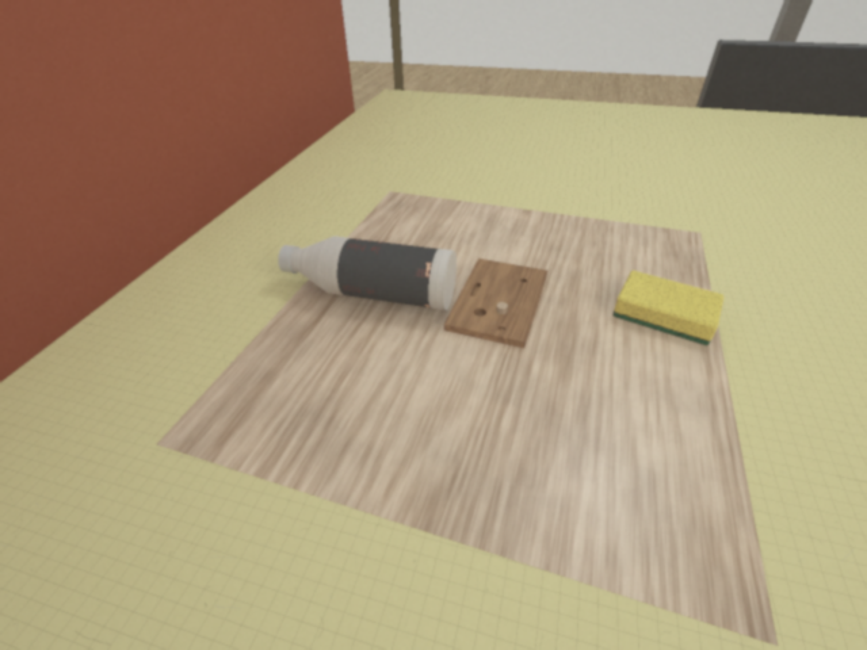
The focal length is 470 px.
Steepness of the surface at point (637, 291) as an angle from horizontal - 0°
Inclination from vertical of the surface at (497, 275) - 90°
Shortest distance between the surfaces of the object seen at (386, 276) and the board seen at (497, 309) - 0.5 cm
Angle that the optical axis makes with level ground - 41°
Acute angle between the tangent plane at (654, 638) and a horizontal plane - 0°
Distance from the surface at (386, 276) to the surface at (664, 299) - 27.5 cm
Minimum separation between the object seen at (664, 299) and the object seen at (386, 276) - 16.7 cm
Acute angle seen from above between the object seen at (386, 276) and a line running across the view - 14°
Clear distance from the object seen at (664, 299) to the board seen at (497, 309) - 7.5 cm
